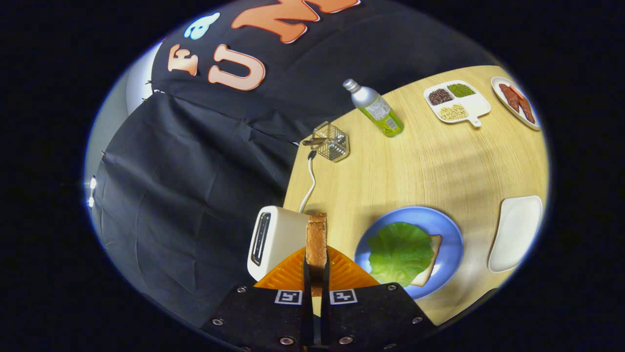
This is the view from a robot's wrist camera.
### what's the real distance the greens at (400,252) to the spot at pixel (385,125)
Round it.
They're about 31 cm apart.

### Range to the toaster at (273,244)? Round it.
Approximately 31 cm.

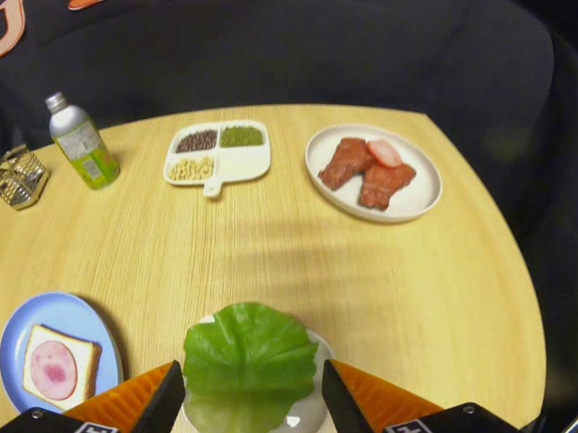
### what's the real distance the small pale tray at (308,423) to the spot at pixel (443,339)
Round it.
They're about 18 cm apart.

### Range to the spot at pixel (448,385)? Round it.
Approximately 22 cm.

